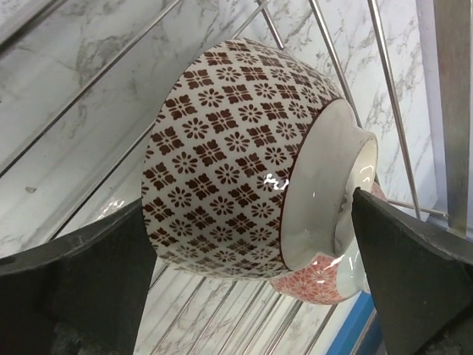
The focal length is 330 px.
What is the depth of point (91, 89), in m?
0.14
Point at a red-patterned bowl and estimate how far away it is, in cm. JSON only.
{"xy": [331, 283], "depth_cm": 21.8}
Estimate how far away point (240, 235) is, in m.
0.10
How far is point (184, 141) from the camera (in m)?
0.10
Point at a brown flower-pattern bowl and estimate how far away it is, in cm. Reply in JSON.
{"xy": [229, 169], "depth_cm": 9.9}
